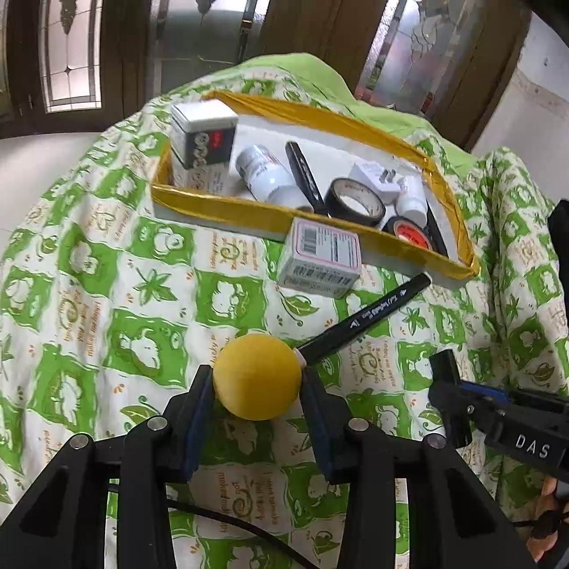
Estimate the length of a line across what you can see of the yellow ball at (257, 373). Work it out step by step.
Real span ≈ 3.7 cm
Edge pixels: (246, 419), (267, 335)
Span in pixels = √((267 − 246)² + (419 − 335)²) = 87 px
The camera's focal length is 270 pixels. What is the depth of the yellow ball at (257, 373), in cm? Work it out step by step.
Distance = focal length × real span / span in pixels = 270 × 3.7 / 87 = 11.5 cm
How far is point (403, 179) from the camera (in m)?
0.241
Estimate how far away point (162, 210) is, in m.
0.178
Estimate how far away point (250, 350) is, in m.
0.110
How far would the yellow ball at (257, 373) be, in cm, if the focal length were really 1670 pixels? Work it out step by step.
Distance = focal length × real span / span in pixels = 1670 × 3.7 / 87 = 71.0 cm
